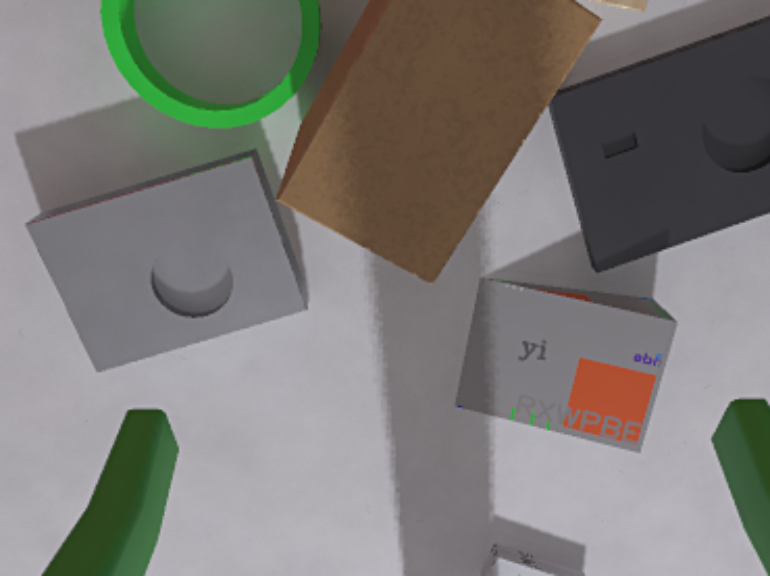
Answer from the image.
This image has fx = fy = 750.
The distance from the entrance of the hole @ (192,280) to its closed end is 0.006 metres.
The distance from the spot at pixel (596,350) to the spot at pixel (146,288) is 0.227 metres.
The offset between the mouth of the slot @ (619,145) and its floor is 0.003 metres.
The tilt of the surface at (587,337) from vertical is 72°.
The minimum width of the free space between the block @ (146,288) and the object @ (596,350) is 0.087 metres.
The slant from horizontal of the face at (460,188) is 0°.
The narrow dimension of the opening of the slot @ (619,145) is 0.008 metres.
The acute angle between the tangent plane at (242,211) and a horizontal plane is 0°.
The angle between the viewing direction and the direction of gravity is 21°.
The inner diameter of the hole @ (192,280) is 0.038 metres.
